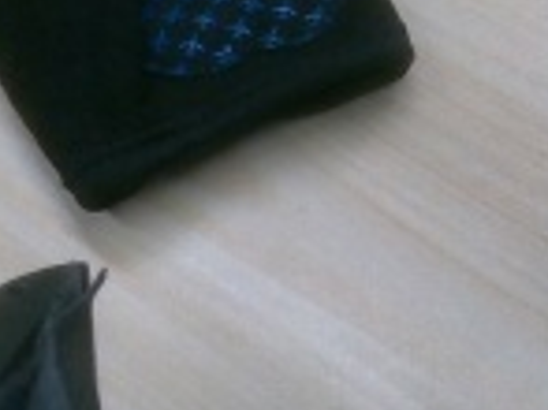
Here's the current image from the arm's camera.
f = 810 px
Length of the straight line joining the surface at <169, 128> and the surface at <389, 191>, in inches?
1.6in.
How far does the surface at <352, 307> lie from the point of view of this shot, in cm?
13.7cm.
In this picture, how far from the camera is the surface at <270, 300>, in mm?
138mm.
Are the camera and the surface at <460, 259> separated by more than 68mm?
Yes.
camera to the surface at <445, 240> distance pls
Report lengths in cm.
14.3cm.
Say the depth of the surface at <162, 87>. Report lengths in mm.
153mm.
